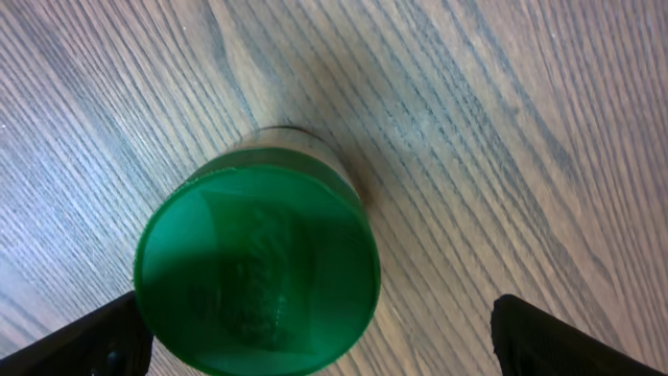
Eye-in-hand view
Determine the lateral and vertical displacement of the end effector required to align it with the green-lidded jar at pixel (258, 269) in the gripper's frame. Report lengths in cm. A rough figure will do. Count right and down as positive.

-2, -2

